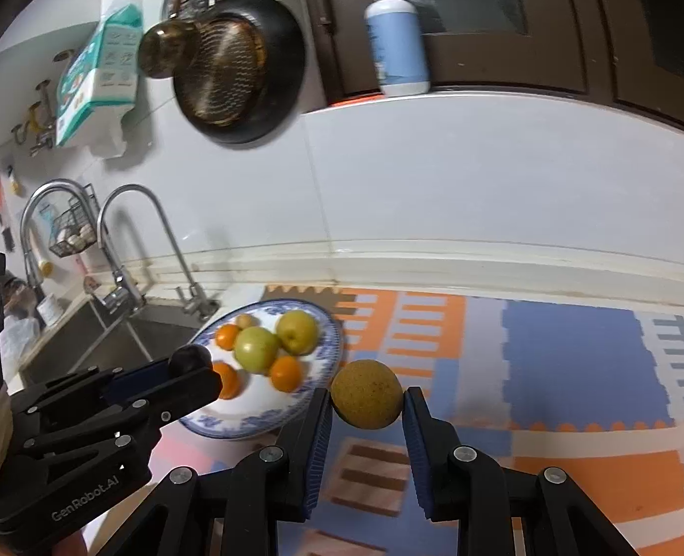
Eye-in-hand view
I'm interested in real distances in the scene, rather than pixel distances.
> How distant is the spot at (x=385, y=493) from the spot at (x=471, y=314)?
around 22.6 cm
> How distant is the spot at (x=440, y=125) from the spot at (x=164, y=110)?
around 44.6 cm
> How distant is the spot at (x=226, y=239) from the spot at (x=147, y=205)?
around 23.4 cm
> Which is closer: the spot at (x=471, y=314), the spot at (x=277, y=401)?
the spot at (x=277, y=401)
